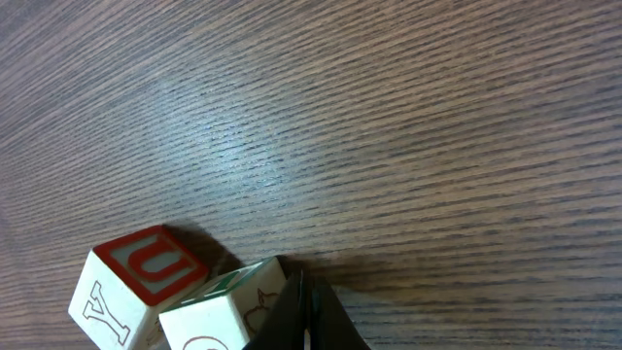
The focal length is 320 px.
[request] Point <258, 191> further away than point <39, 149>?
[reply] nope
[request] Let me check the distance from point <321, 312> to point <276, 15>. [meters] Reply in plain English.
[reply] As the crow flies, point <321, 312> to point <276, 15> is 0.088 metres.
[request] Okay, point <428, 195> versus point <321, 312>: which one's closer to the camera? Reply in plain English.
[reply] Checking point <428, 195> against point <321, 312>, the one with less depth is point <321, 312>.
